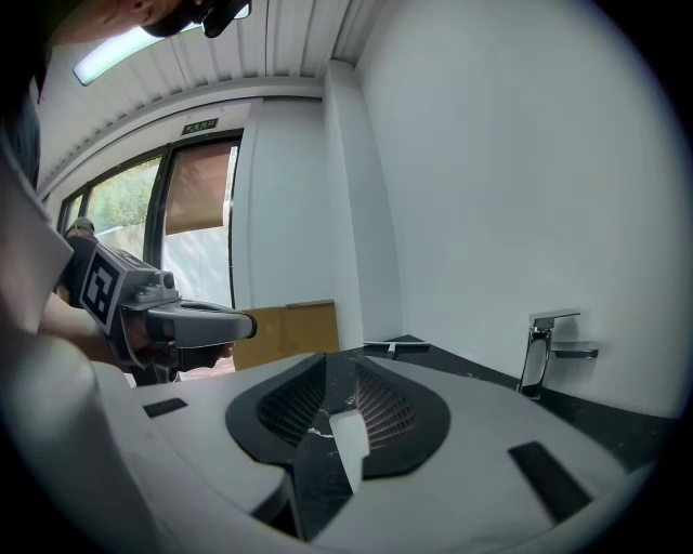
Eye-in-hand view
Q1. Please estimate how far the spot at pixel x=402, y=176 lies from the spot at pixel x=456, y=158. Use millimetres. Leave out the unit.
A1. 270

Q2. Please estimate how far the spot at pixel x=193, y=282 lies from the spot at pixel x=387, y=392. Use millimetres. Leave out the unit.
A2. 1576

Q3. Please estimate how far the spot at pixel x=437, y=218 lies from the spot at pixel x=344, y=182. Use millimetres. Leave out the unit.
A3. 453

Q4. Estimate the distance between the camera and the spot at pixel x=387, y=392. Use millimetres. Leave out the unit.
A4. 74

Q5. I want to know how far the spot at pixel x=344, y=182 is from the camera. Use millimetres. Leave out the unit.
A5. 697

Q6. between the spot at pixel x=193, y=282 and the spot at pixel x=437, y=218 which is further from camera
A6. spot at pixel x=193, y=282

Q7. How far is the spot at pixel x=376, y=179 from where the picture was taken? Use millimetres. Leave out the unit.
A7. 709

